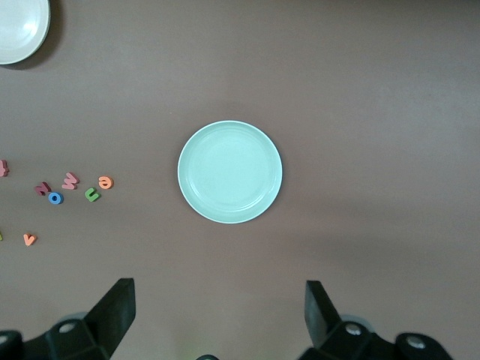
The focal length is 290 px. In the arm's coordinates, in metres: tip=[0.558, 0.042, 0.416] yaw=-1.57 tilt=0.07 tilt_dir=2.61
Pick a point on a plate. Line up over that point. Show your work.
Plate: at (229, 163)
Going straight down, the gripper lands at: (241, 175)
Gap right in the picture: about -0.024 m
Gap up in the picture: about 0.024 m
Picture right, in the arm's axes = (cos(yaw), sin(yaw)) = (cos(-1.57), sin(-1.57)) = (0.001, -1.000)
Picture up, in the arm's axes = (-sin(yaw), cos(yaw)) = (1.000, 0.001)
Move = gap right * picture right + gap up * picture up = -0.024 * (0.001, -1.000) + 0.024 * (1.000, 0.001) = (0.024, 0.024) m
Target = tip + move = (0.558, 0.042) + (0.024, 0.024) = (0.582, 0.066) m
Length of the move = sqrt(0.024^2 + 0.024^2) = 0.034 m
Lined up before the move (within 0.02 m)? 0.034 >= 0.02, so no
